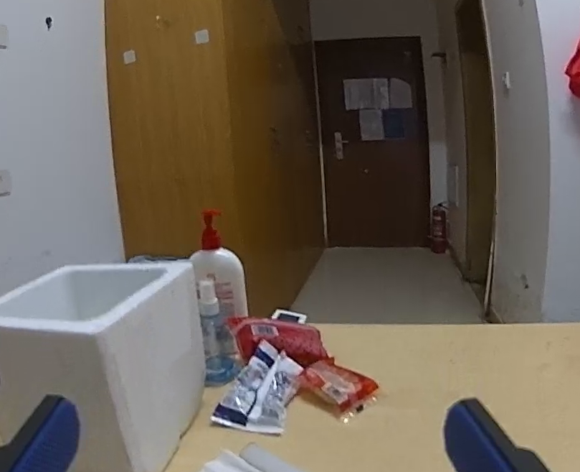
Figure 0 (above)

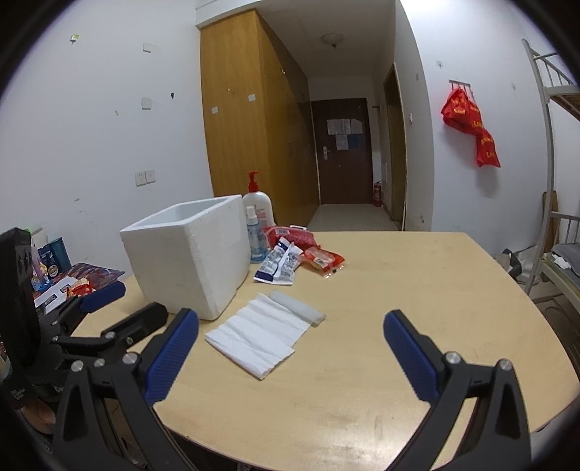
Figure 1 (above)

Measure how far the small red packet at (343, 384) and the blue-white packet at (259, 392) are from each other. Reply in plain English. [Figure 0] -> Estimated: 3.5 inches.
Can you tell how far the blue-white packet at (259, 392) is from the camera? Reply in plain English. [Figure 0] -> About 17.6 inches.
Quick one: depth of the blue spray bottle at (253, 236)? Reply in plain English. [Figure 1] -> Approximately 19.2 inches.
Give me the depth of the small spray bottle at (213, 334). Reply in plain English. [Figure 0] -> About 19.9 inches from the camera.
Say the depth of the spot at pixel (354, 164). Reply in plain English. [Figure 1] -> That's 150.4 inches.
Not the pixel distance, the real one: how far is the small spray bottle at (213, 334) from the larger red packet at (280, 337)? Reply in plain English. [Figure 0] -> approx 3.2 inches
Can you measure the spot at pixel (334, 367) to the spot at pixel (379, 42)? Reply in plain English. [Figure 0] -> 160.2 inches
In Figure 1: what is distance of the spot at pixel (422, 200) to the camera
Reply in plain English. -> 64.6 inches or so.
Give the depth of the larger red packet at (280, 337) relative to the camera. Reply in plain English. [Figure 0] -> 20.3 inches.
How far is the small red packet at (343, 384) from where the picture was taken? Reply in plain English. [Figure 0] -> Maybe 17.7 inches.
